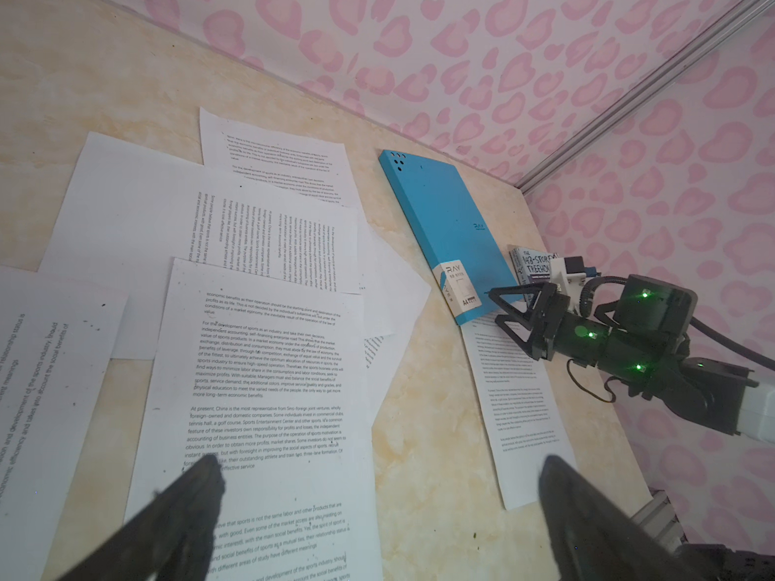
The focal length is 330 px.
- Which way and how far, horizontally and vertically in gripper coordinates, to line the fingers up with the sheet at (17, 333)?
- left by 10.0 inches, down by 1.8 inches
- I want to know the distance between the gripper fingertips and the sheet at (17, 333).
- 11.5 inches
